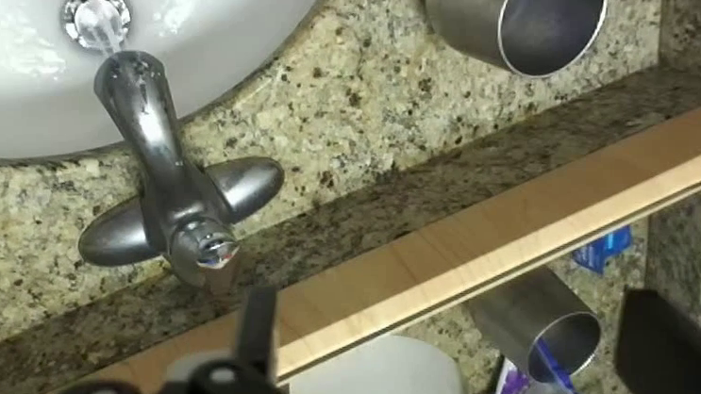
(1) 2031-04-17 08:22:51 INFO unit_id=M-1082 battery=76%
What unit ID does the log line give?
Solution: M-1082
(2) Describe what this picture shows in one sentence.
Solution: A metal tap stands beside a white sink on a speckled stone counter, with a metal cup nearby and a light wooden strip running diagonally across the view.
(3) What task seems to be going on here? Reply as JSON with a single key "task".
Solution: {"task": "operating a bathroom tap"}
(4) What's the camera depth reading for the tap located at (160, 147)? [centimetres]
Solution: 41.7 centimeters.
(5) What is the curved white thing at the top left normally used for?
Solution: Washing hands and face
